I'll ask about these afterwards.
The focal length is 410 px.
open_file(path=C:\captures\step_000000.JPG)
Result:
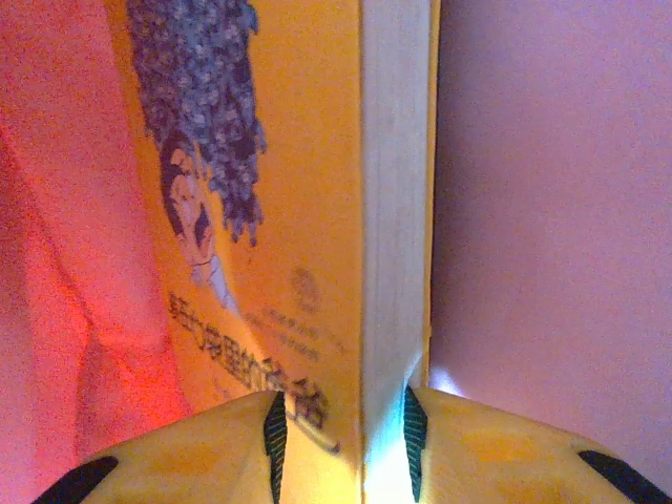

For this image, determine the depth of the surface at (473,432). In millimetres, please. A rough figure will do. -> 69
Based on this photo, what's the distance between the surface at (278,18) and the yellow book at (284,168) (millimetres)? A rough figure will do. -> 29
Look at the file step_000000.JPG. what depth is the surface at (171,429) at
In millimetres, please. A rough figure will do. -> 71
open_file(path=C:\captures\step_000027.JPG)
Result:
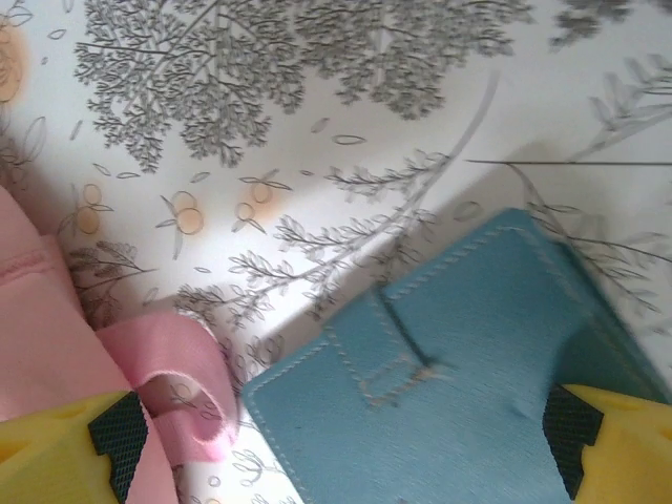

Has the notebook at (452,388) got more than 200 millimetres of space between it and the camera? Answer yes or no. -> No
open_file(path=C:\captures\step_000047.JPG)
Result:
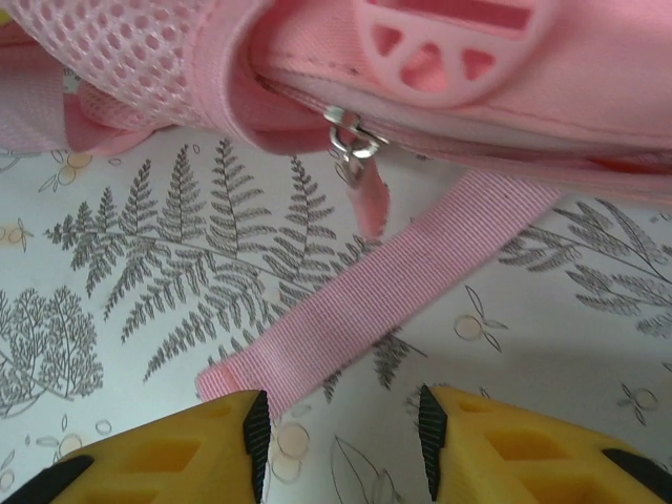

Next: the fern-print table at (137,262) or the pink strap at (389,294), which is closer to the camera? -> pink strap
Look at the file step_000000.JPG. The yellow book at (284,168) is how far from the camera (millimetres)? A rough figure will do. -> 87
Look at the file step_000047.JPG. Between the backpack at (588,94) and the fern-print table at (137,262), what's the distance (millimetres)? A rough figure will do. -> 157
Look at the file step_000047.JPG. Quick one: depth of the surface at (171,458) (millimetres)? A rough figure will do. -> 71
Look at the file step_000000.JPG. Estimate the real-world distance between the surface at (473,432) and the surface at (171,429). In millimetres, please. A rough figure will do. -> 52
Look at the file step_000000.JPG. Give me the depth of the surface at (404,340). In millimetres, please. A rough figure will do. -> 92
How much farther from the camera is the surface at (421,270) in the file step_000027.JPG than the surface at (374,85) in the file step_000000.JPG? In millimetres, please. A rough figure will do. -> 35
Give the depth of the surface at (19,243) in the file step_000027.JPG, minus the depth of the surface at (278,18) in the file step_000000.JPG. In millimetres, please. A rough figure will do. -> 59
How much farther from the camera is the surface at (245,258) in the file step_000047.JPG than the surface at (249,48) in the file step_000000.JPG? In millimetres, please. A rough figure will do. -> 67
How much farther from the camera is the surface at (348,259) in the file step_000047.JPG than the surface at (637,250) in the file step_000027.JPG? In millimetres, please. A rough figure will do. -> 45
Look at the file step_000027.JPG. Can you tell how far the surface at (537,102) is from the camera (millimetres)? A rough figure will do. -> 101
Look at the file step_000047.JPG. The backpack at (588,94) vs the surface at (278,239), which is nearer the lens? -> backpack at (588,94)
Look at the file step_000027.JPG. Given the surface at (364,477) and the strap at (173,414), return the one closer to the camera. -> surface at (364,477)
